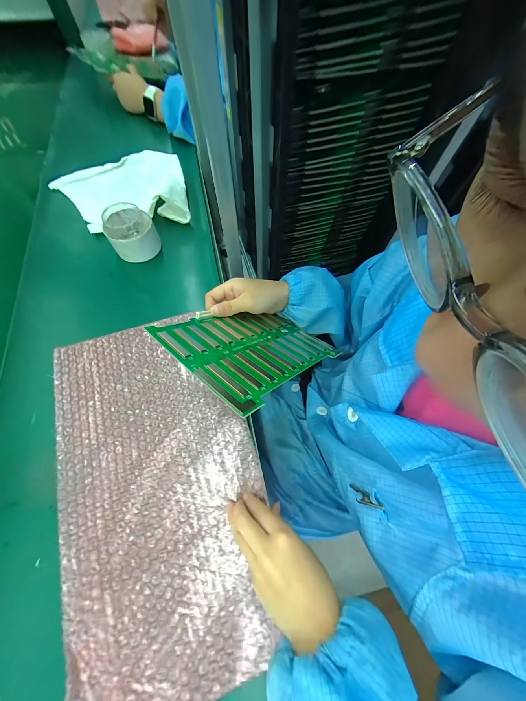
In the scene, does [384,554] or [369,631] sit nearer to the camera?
[369,631]

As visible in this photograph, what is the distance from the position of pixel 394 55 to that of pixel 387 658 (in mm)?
594

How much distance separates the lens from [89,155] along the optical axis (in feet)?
2.353

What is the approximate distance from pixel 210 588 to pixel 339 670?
148mm

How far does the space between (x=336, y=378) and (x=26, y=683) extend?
507mm

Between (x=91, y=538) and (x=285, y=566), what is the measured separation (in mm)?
228

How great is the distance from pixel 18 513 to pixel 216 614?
26.8 centimetres

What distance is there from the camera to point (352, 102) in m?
0.302

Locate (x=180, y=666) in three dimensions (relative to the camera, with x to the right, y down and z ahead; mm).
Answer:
(-83, 316, 235)

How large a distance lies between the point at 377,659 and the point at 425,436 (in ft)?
0.518

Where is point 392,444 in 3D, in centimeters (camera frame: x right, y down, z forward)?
(11.9, 8.6, 21.5)

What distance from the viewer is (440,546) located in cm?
18.8

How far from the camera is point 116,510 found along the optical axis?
283mm

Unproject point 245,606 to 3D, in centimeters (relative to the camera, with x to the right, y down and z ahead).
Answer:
(-1.9, 27.6, 25.3)

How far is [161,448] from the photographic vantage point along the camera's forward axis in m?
0.311

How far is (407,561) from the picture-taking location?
7.98 inches

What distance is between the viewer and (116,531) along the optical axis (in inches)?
10.83

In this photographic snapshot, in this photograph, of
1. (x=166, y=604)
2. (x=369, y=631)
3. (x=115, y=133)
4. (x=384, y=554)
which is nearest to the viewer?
(x=369, y=631)

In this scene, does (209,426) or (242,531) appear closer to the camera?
(242,531)

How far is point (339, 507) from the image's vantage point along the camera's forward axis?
1.369 ft

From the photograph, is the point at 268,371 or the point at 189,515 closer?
the point at 268,371

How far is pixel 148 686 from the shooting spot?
0.229 metres

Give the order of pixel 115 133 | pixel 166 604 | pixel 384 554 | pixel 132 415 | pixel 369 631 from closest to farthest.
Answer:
pixel 369 631, pixel 384 554, pixel 166 604, pixel 132 415, pixel 115 133
